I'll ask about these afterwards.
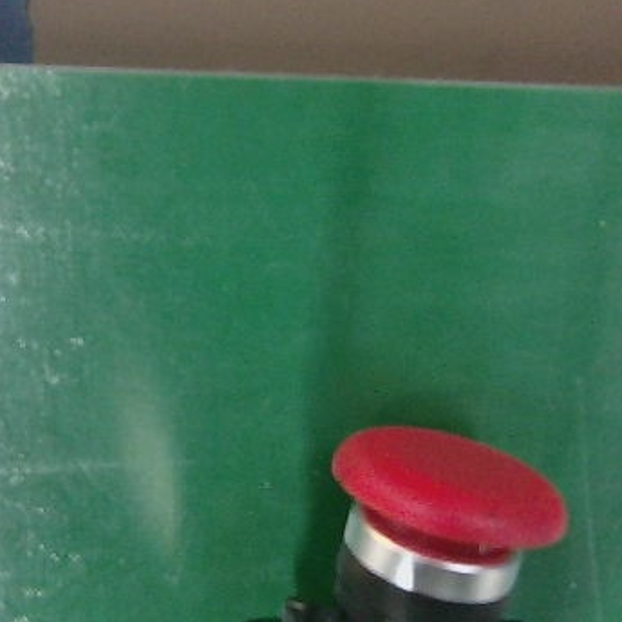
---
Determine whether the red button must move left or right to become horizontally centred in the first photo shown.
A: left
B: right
A

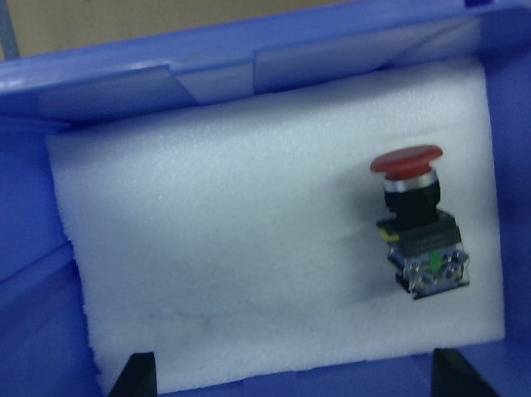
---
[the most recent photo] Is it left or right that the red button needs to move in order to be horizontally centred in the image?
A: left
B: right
A

